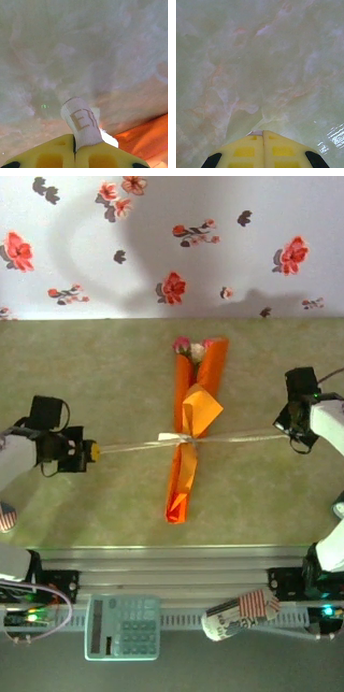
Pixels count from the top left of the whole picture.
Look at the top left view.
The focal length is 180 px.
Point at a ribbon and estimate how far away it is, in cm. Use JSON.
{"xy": [81, 122], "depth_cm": 7.8}
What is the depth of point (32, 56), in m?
0.101
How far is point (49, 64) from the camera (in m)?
0.111
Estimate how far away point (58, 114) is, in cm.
16.9
